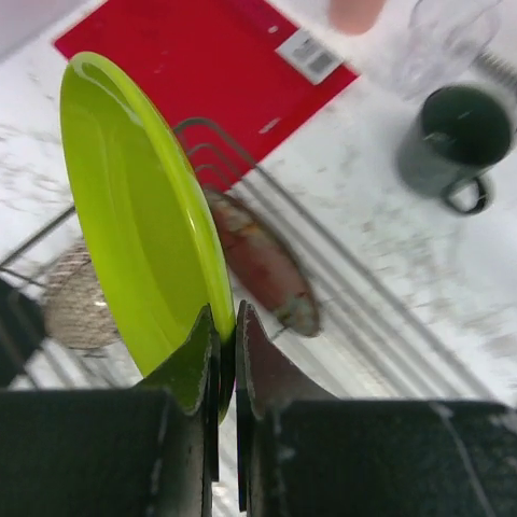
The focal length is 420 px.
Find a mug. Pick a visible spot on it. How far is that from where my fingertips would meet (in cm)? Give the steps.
Where the fingertips would meet: pixel (230, 313), depth ≈ 14.9 cm
Mug: pixel (460, 135), depth ≈ 43.6 cm
Forward = object depth − fingertip depth = 43.6 − 14.9 = 28.7 cm
Right of the fingertips ≈ 23.6 cm
Down from the fingertips ≈ -14.9 cm
Straight-line distance = √(forward² + right² + down²) = √(28.7² + 23.6² + (-14.9)²) = 40.0 cm
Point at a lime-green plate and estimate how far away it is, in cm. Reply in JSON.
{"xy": [141, 209], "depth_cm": 19.7}
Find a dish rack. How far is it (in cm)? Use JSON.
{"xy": [374, 350], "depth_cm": 42.8}
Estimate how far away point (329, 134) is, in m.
0.492
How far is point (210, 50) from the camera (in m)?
0.523
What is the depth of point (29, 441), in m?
0.032
